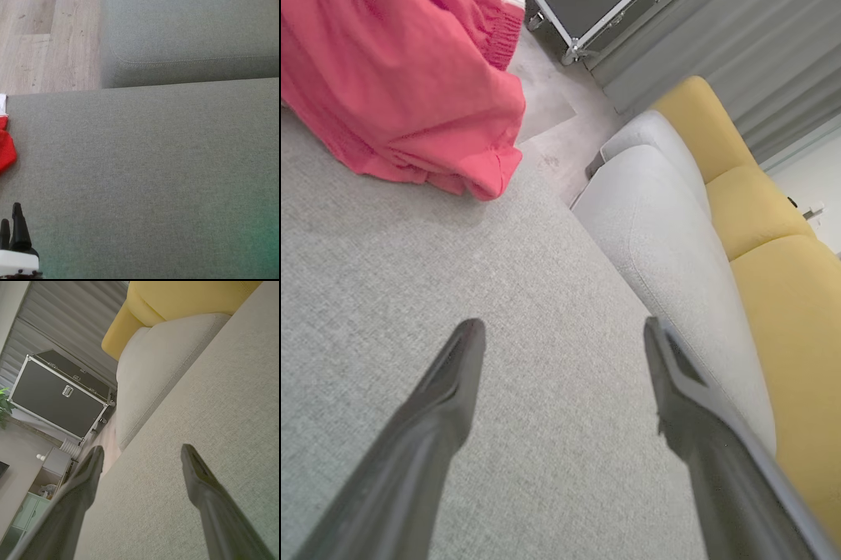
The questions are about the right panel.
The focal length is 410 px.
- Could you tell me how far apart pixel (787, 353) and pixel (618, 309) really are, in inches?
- 35.5 inches
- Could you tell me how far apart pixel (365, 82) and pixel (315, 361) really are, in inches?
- 4.5 inches
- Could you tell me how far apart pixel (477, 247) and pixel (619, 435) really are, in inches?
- 5.9 inches
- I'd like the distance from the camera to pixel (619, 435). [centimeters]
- 26.0 centimeters
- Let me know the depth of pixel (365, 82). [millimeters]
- 171 millimeters
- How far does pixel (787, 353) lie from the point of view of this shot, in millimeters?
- 1065 millimeters
